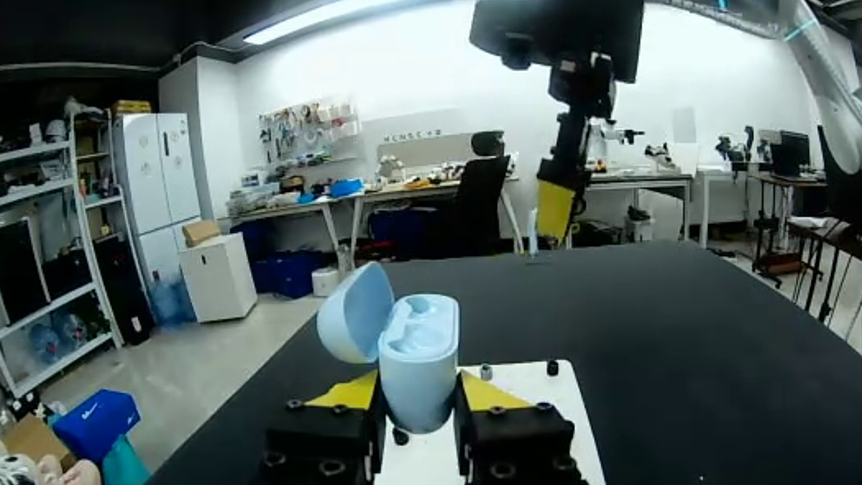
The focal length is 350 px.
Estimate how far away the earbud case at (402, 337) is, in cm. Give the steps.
Actual size ≈ 4.7 cm
Edges: (347, 278), (452, 390)
Size in the image = √((452 - 347)² + (390 - 278)²) = 154 px
Depth = focal length · actual size / size in the image = 350 · 4.7 / 154 = 10.7 cm
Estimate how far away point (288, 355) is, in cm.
38.4
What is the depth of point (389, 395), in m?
0.101
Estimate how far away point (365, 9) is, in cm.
277.5
